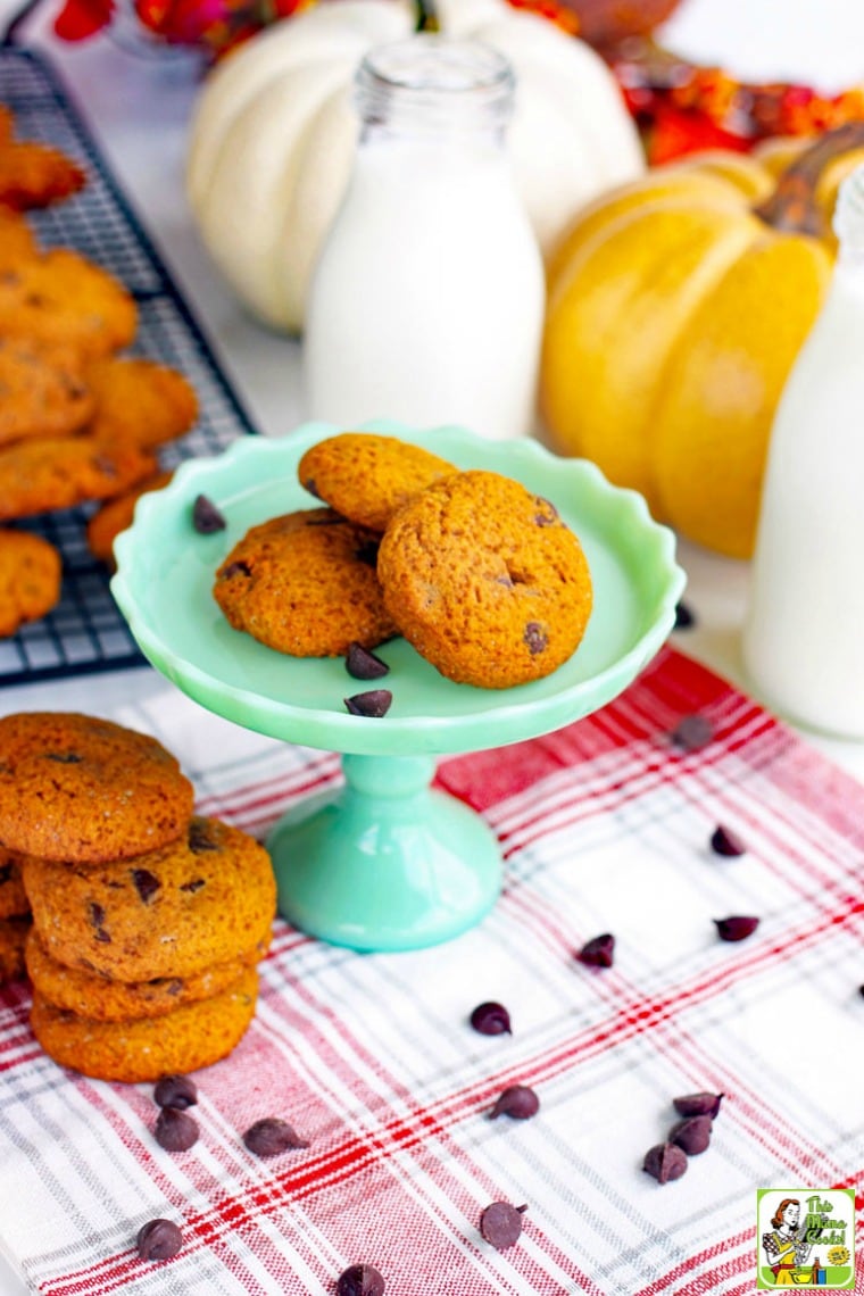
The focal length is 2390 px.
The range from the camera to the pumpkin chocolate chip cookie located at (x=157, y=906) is 615 millimeters.
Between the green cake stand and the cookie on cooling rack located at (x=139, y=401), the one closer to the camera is the green cake stand.
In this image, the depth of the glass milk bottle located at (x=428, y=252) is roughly 771 millimeters.
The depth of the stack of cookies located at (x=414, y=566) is 610 millimeters.
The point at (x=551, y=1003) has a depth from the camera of 666 millimeters.
